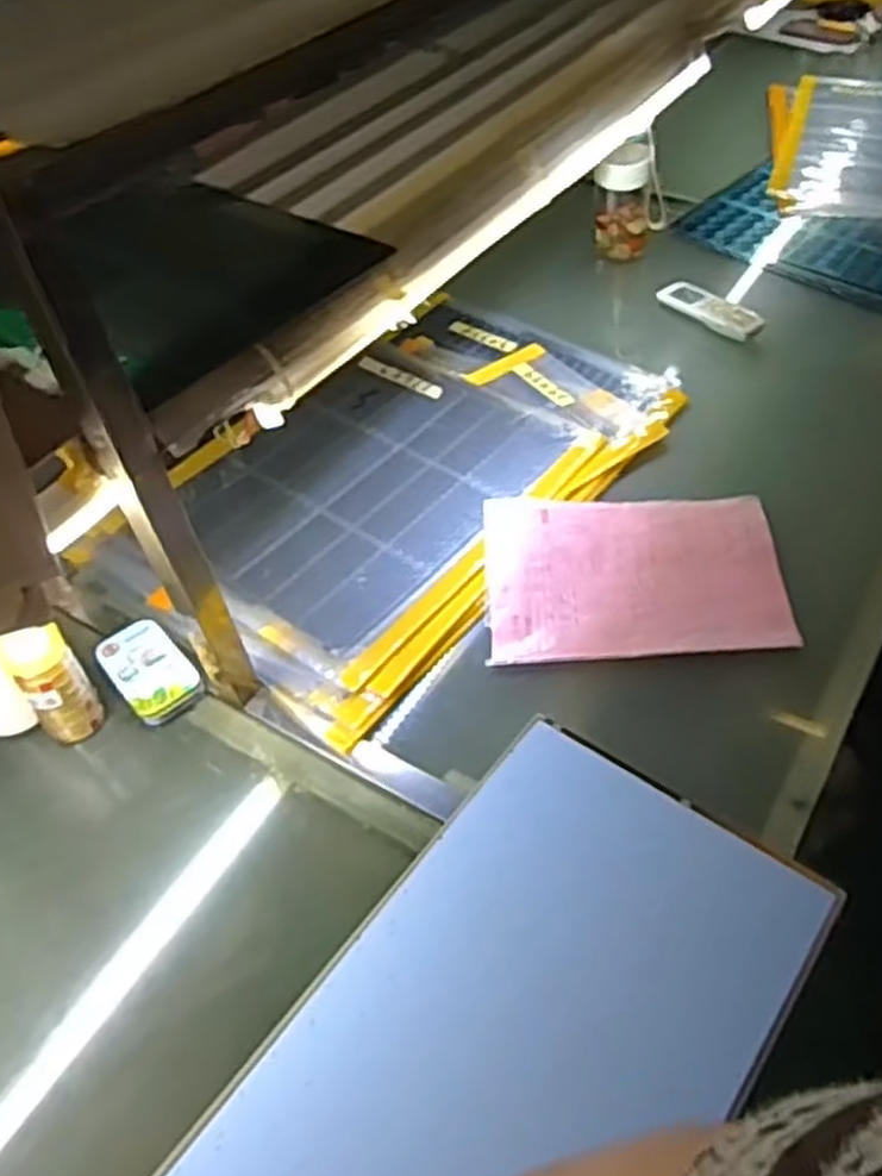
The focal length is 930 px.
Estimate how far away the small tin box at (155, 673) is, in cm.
87.1
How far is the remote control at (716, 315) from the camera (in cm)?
126.3
